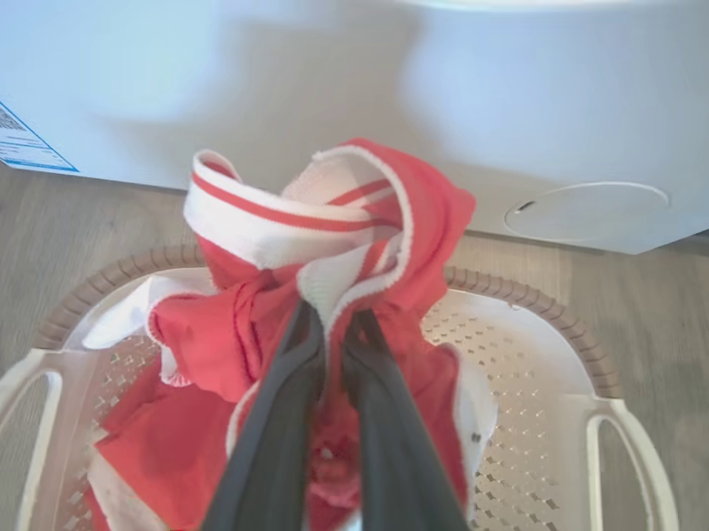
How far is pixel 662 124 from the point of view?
18.4 centimetres

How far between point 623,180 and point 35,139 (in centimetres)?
42.4

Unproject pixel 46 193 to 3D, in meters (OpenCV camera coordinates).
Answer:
(-0.300, -0.070, 0.340)

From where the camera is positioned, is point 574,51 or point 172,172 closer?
point 574,51

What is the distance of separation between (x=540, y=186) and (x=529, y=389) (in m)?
0.137

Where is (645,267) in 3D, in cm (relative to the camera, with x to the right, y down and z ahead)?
(31.5, 0.2, 39.7)

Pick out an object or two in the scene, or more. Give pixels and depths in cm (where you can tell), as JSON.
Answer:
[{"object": "red-and-white fabric clothes", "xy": [258, 222]}, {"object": "cream perforated plastic basket", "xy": [539, 303], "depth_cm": 20.5}]

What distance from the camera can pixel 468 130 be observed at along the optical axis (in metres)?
0.208

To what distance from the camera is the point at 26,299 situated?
31.0cm

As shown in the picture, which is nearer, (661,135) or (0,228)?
(661,135)

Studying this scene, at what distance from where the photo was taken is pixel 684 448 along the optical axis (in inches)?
13.56

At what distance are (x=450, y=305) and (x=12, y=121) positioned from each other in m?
0.327

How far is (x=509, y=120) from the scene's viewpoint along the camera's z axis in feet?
0.641

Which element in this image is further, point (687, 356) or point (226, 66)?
point (687, 356)

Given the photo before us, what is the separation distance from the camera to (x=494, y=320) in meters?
0.224

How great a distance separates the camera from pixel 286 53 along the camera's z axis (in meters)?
0.166

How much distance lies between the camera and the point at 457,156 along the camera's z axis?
0.232 metres

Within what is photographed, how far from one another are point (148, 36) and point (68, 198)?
10.12 inches
